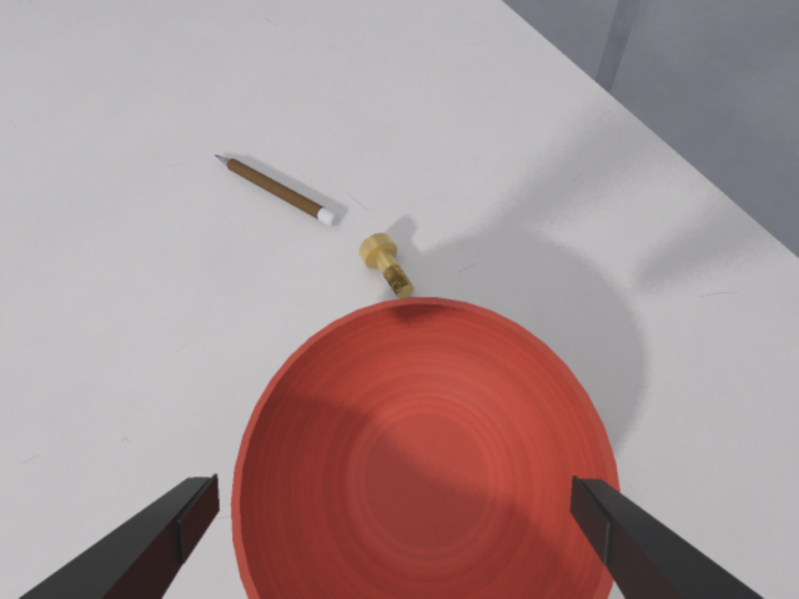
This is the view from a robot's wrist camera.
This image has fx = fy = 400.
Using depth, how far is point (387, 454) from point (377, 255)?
0.096 metres
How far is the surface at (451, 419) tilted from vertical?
86 deg
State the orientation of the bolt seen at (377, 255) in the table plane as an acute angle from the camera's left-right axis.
61 deg
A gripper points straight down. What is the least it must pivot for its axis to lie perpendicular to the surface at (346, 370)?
58 deg
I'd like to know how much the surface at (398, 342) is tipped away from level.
59 deg
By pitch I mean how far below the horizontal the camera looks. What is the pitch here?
61 deg
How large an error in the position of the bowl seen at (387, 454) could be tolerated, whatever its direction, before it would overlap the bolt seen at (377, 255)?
0.030 metres
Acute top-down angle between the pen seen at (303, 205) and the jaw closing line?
37 deg
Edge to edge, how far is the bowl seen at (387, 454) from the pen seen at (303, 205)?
0.089 metres
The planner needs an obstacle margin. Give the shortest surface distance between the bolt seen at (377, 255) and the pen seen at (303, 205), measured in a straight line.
0.031 metres
